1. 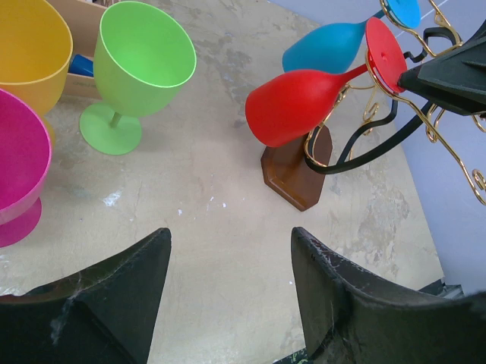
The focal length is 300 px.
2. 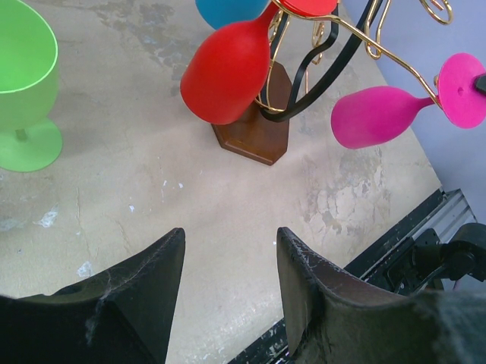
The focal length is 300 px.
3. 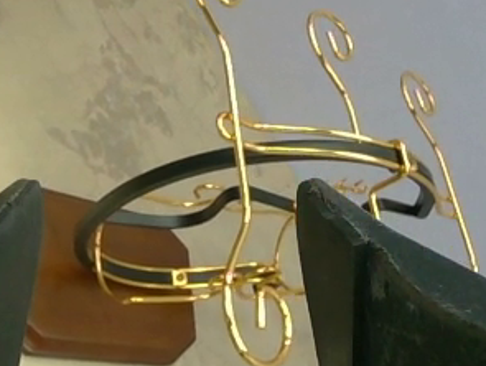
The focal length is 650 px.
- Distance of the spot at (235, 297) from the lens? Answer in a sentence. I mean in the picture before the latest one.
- I'd say 395 mm.
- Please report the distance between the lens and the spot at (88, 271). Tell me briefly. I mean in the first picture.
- Roughly 88 mm from the viewpoint.
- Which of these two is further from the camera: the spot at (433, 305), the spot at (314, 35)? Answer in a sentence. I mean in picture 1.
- The spot at (314, 35) is deeper.
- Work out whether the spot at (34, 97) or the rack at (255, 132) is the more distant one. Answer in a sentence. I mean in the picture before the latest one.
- That would be the rack at (255, 132).
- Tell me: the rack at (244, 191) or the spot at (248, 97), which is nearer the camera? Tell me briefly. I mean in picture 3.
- The rack at (244, 191).
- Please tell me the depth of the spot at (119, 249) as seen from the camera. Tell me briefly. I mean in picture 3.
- Approximately 582 mm.
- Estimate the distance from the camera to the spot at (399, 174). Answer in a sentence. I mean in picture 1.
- The camera is 777 mm from the spot at (399, 174).
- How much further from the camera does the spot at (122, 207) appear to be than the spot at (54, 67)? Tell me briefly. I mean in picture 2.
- Around 150 mm deeper.
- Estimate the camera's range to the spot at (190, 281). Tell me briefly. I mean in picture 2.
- 374 mm.
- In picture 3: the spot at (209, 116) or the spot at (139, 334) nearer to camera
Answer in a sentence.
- The spot at (139, 334) is in front.
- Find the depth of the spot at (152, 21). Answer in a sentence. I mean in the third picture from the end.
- It's 271 mm away.
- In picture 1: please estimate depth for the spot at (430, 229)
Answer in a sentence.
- The camera is 798 mm from the spot at (430, 229).
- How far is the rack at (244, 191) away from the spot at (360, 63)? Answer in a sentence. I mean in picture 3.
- I get 500 mm.
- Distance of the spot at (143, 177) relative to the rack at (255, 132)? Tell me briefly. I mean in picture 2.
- About 190 mm apart.
